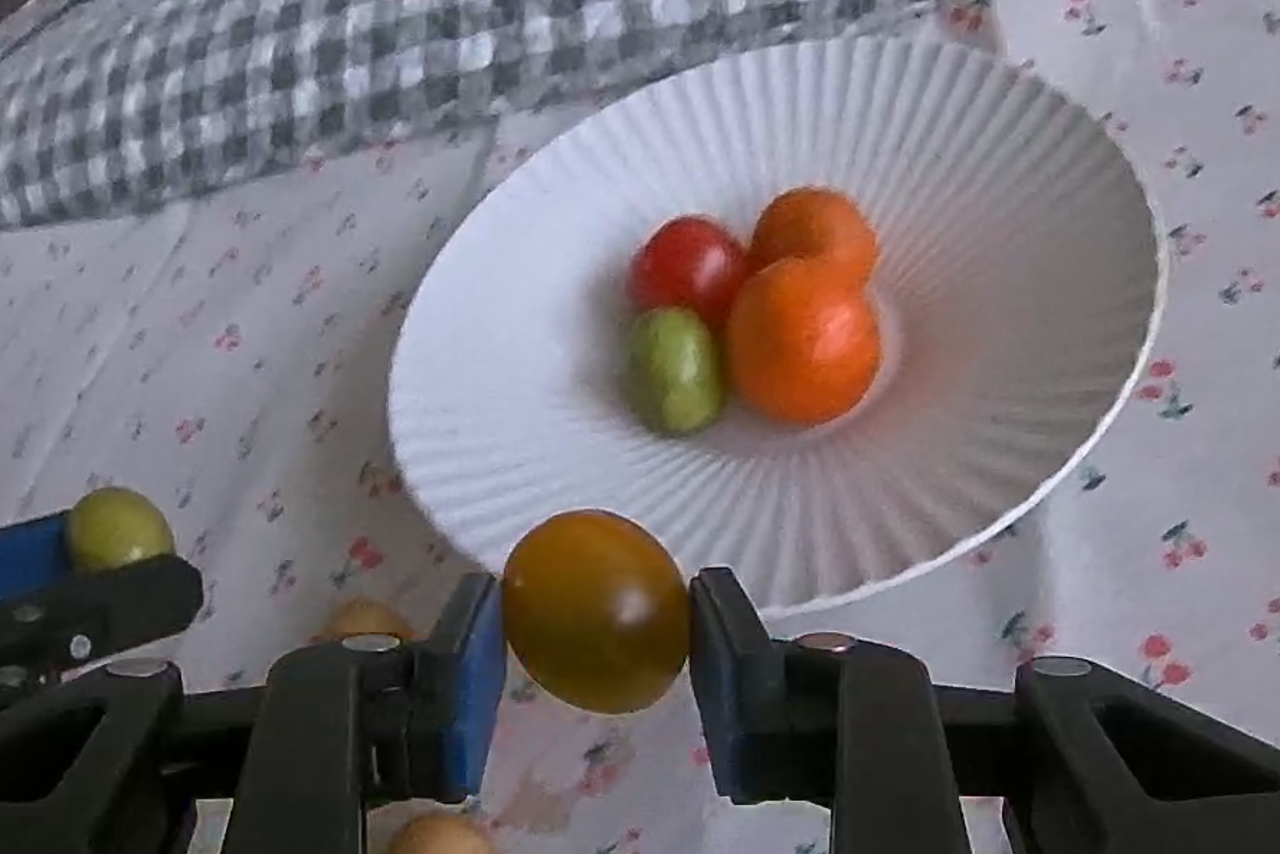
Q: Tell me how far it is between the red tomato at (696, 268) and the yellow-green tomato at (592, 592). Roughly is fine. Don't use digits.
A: seventeen centimetres
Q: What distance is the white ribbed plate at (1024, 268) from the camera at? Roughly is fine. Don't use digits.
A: twenty-seven centimetres
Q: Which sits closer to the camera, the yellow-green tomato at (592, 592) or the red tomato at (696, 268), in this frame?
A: the yellow-green tomato
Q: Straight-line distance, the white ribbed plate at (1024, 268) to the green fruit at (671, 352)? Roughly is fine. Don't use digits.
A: ten centimetres
